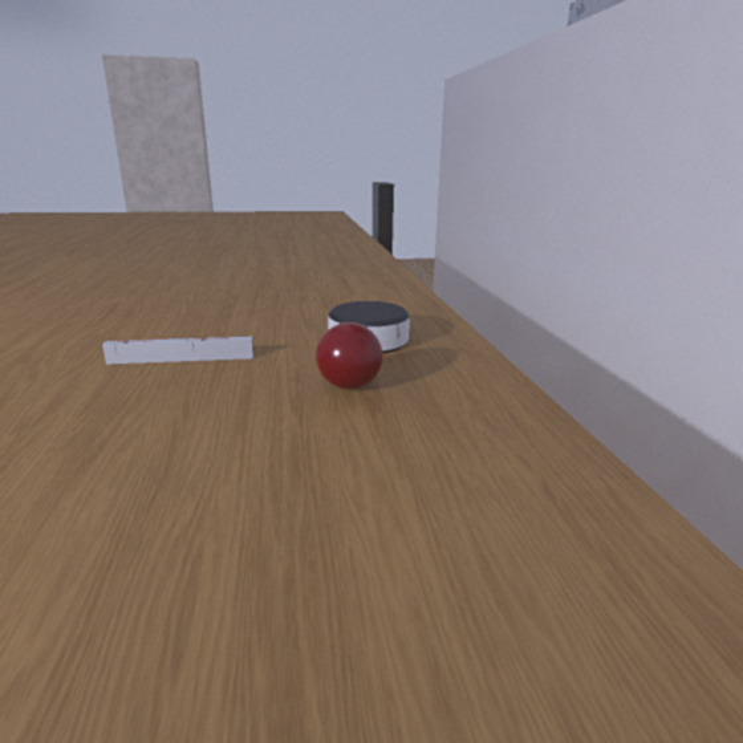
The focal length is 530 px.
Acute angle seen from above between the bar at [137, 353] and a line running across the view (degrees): 8 deg
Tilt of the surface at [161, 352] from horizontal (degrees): 90 deg
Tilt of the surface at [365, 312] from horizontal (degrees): 0 deg
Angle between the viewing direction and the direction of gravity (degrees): 68 deg
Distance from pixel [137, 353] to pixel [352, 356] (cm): 22.2 cm
